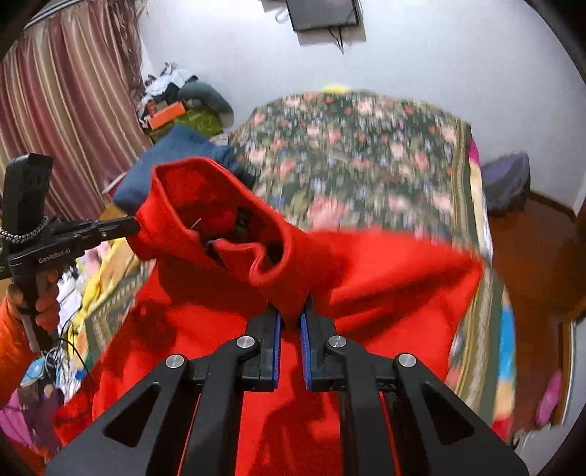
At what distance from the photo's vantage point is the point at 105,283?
45.4 centimetres

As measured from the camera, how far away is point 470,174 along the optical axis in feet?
1.473

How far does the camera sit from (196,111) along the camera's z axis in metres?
1.408

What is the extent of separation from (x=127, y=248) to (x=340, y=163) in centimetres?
56.9

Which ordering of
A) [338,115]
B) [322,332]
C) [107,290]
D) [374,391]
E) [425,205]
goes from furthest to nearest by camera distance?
[338,115]
[107,290]
[425,205]
[322,332]
[374,391]

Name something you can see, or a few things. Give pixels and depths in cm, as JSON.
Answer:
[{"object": "dark floral spread", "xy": [359, 154], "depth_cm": 54.4}]

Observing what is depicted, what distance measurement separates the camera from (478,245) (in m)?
0.318

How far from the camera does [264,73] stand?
4.057 ft

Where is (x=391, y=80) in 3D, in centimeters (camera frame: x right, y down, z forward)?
(62.8, -96.4, 95.8)

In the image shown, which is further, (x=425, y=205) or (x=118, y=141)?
(x=118, y=141)

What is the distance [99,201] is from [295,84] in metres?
1.682

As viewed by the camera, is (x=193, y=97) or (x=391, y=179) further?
(x=193, y=97)

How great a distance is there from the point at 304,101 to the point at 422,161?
43.8cm

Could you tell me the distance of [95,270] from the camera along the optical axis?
58.7 cm

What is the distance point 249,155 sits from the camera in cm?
61.0

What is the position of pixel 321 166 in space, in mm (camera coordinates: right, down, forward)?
(70, -150, 410)

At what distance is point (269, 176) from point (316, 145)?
225mm

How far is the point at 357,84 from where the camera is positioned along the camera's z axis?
3.536ft
